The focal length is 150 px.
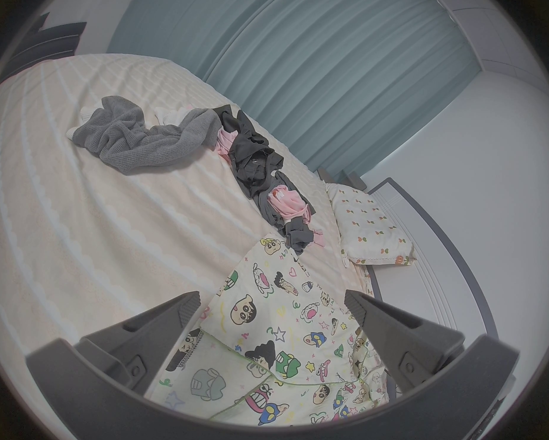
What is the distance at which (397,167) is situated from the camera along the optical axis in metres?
1.032

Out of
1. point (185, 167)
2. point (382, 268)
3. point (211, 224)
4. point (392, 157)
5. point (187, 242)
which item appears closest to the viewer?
point (187, 242)

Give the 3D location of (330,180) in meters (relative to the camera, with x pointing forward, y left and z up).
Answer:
(1.391, -0.533, 0.379)

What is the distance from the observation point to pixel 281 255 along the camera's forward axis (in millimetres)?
335

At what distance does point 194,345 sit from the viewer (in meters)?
0.142

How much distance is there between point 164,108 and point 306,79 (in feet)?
3.660

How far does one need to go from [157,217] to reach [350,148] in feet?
5.088

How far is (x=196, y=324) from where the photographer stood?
161mm

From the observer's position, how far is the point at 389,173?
1066 millimetres

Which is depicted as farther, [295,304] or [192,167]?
[192,167]

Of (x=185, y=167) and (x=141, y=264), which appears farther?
(x=185, y=167)

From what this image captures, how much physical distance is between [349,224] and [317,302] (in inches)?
19.46

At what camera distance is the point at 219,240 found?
10.30 inches

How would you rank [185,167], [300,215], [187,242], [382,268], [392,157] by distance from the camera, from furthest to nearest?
[392,157], [382,268], [300,215], [185,167], [187,242]

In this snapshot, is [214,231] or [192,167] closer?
[214,231]

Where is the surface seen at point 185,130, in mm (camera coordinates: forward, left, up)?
(276, 196, 198)

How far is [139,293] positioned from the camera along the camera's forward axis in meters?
0.134

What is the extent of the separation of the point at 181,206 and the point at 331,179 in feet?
4.761

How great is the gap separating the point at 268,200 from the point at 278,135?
1094 mm

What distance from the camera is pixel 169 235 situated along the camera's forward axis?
0.199 metres

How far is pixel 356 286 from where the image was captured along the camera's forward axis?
1.789ft

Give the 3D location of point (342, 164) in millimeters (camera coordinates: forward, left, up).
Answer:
(1397, -679, 552)

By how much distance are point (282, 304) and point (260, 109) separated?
4.504 feet
